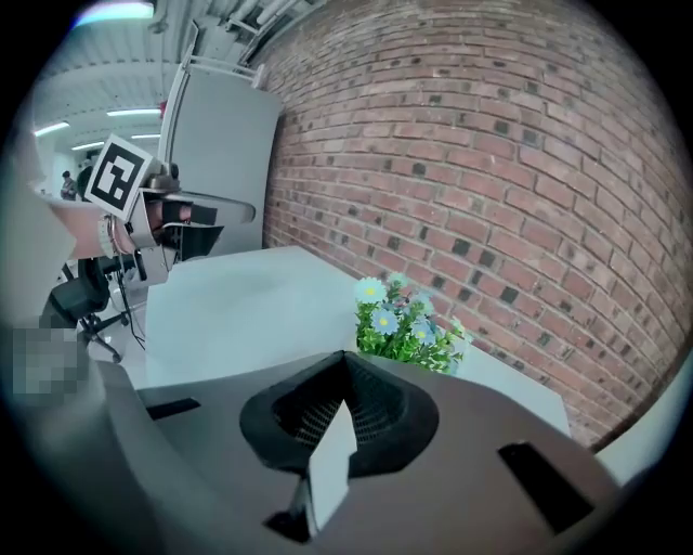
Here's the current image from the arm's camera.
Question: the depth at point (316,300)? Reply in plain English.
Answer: Approximately 43.5 cm.

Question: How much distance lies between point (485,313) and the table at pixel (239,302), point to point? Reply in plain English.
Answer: About 64.6 cm apart.

